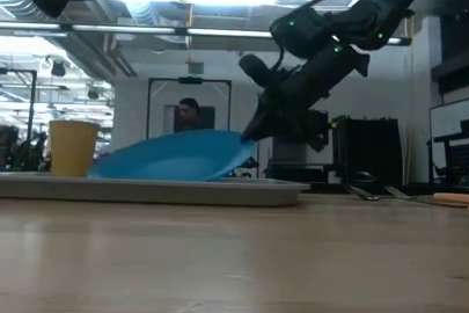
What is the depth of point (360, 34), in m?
0.533
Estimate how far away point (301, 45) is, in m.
0.581
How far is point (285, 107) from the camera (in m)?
0.571
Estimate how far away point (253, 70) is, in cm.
52.7
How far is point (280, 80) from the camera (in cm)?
59.3
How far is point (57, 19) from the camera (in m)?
0.459
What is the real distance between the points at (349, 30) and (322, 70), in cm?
6.6
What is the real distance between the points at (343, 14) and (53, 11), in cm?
38.2
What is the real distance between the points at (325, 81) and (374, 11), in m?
0.114
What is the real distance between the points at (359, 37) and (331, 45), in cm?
4.0
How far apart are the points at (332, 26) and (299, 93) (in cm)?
10.6
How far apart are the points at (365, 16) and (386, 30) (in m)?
0.045
